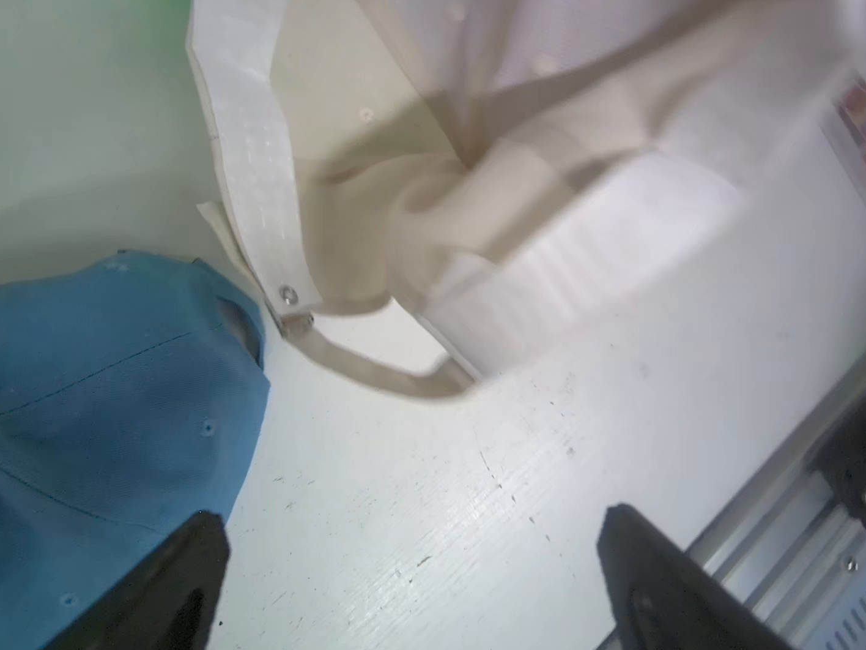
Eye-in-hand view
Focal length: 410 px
Forward gap along the gripper's axis between gripper tips and the blue cap?
A. 244 mm
B. 55 mm
C. 116 mm
D. 26 mm
Answer: B
need to line the fingers up with the blue cap, which way, left or right?
A. right
B. left
Answer: B
